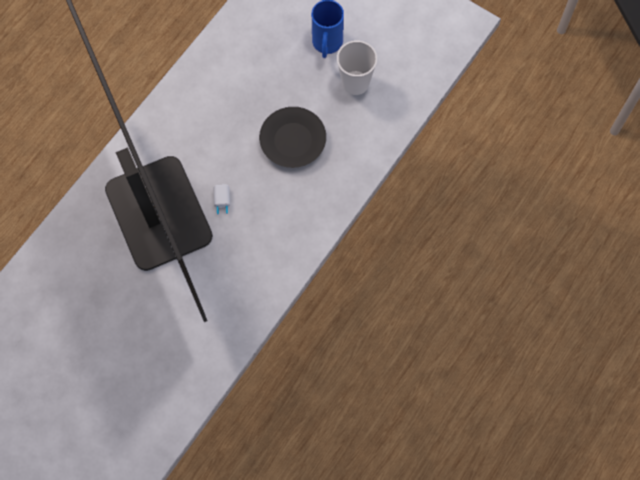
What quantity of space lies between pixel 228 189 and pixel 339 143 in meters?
0.258

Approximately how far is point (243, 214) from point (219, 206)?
0.052m

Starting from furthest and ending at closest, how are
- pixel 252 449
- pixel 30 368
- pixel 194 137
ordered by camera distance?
pixel 252 449 > pixel 194 137 > pixel 30 368

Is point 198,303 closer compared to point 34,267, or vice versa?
point 198,303

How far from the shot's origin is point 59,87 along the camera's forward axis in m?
3.334

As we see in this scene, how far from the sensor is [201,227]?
2190mm

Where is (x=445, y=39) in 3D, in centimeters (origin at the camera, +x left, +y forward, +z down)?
(-27.7, 234.5, -44.2)

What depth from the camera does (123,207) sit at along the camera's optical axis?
7.239 feet

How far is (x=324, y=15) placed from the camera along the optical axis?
90.87 inches

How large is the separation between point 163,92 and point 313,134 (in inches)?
13.48

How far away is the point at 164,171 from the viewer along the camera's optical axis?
7.326 ft

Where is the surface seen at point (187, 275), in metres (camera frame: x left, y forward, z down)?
(0.215, 1.728, 0.058)

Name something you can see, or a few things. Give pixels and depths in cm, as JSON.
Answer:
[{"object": "monitor", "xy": [168, 192], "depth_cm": 221.7}, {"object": "cup", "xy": [356, 64], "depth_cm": 229.4}]

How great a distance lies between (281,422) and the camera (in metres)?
2.977

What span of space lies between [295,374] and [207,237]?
0.939m

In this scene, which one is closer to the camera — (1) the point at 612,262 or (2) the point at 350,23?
(2) the point at 350,23

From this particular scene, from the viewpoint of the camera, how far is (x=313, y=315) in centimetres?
308.0

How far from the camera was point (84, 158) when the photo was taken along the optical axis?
10.670 feet
